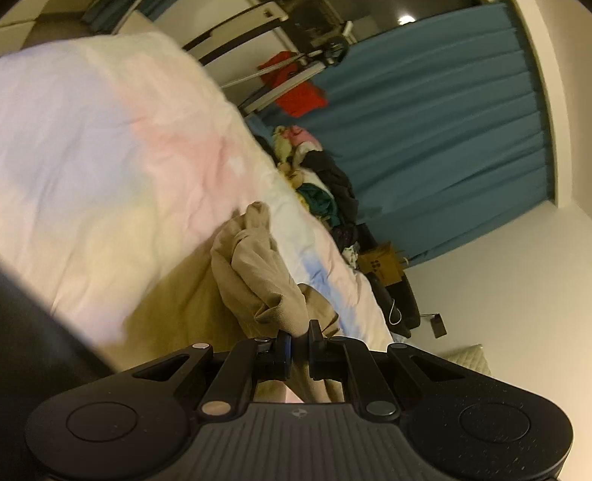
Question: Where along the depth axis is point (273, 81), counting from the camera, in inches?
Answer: about 44.5 inches

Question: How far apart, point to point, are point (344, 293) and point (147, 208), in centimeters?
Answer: about 66.3 centimeters

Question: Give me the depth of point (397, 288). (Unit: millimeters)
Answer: about 1943 millimeters

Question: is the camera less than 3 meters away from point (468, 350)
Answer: yes

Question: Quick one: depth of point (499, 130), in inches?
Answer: about 58.7 inches

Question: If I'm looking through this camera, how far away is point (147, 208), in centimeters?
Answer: about 30.9 centimeters

